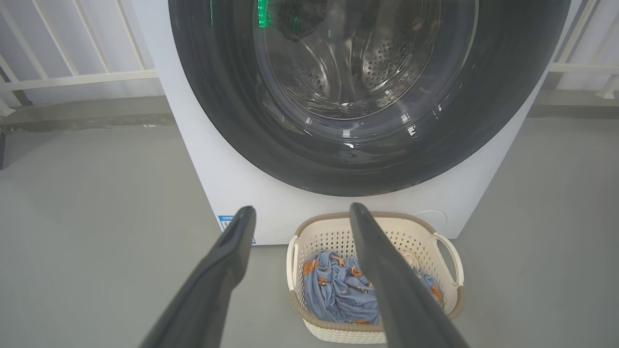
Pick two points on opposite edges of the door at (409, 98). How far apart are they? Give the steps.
Physical size ≈ 44.1 cm
Edges: (197, 98), (525, 98)
Size in pixels = 525 − 197 = 328 px
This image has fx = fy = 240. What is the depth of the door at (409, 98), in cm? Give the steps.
Depth = focal length × physical size / size in pixels = 240 × 44.1 / 328 = 32.3 cm
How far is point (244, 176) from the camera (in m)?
0.44
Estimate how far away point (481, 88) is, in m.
0.32
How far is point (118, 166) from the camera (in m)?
0.86
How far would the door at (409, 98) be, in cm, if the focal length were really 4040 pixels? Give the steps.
Depth = focal length × physical size / size in pixels = 4040 × 44.1 / 328 = 543.2 cm
